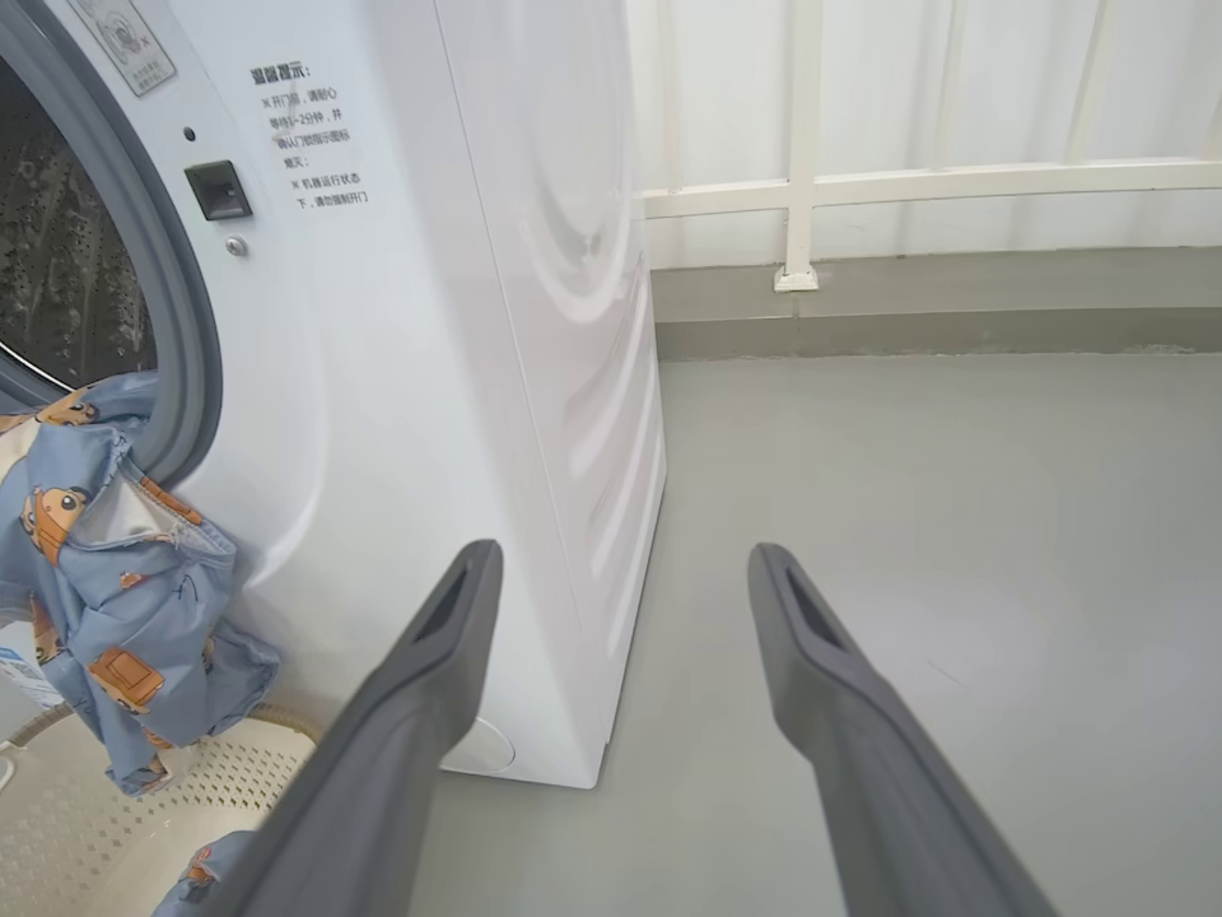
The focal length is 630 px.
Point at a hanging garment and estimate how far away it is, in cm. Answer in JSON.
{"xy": [101, 562], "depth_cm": 31.0}
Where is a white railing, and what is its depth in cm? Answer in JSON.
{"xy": [940, 180], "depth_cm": 80.7}
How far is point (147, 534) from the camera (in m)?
0.324
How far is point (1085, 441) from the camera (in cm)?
66.3
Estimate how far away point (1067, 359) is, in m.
0.786
